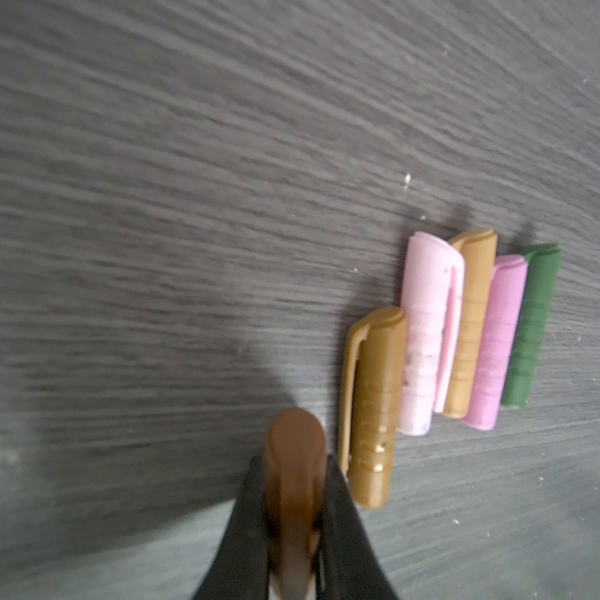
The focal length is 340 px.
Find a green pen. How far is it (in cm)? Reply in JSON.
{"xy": [543, 255], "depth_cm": 11.8}
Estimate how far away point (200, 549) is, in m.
0.09
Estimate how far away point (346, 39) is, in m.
0.08
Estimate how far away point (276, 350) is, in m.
0.09
